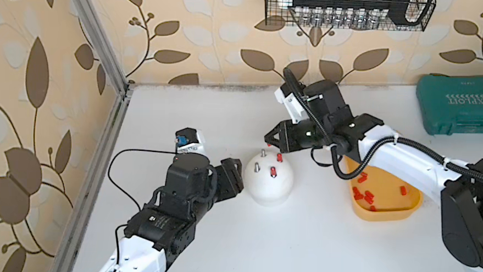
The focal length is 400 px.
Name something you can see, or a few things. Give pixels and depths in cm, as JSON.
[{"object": "green plastic tool case", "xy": [450, 104], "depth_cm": 112.5}]
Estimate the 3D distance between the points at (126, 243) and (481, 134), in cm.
93.6
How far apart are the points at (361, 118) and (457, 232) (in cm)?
25.7
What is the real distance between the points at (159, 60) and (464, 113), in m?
0.883
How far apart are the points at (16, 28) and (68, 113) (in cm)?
25.2
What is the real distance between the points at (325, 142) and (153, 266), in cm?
35.8
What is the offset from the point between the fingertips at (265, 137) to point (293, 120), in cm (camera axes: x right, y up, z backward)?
6.2, 3.8, 8.4
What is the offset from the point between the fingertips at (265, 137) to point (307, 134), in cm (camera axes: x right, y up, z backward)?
9.0, 1.1, 11.1
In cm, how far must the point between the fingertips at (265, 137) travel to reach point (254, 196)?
15.3
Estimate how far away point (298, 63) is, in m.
1.205
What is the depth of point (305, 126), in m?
0.808
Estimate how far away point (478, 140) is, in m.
1.101
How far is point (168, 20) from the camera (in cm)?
109.0
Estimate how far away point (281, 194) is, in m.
0.923
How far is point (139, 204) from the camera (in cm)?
64.7
